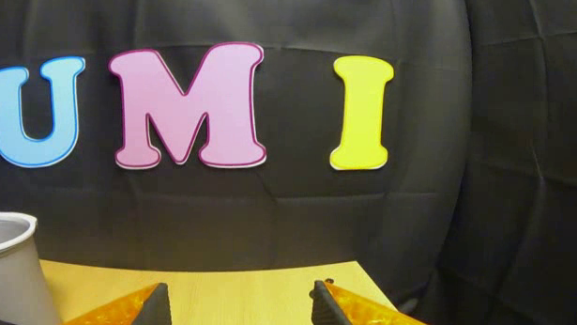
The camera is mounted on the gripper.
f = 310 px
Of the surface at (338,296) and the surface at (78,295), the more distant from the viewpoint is the surface at (78,295).
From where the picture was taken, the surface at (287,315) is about 536 mm away.
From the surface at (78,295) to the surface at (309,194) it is 620 mm.
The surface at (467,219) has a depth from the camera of 798 mm.
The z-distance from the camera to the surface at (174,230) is 673 mm.
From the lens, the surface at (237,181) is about 676 mm away.
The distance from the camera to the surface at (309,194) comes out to 720 mm.
